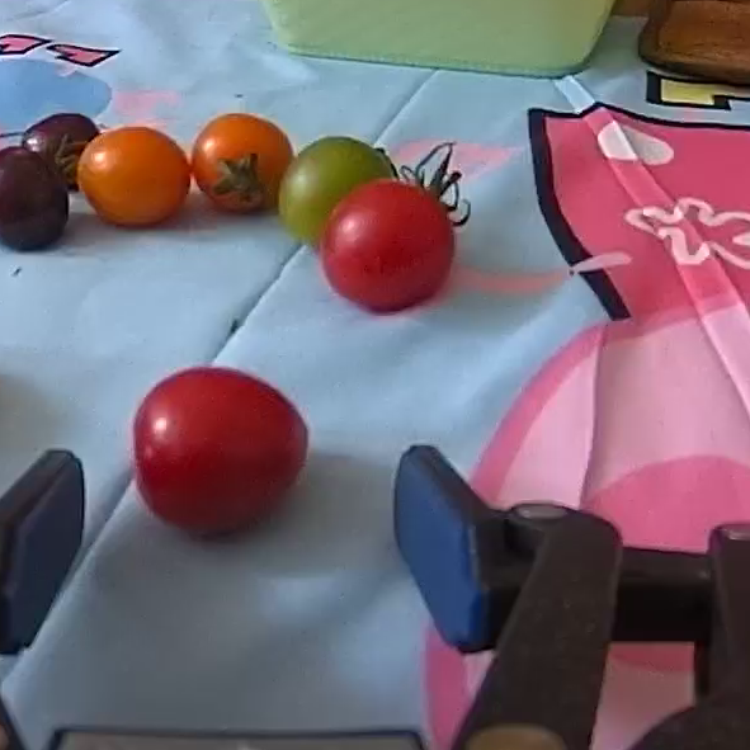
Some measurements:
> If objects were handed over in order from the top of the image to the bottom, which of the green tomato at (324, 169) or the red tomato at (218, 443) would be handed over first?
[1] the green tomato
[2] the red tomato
1
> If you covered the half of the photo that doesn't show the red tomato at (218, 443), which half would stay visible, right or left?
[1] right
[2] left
2
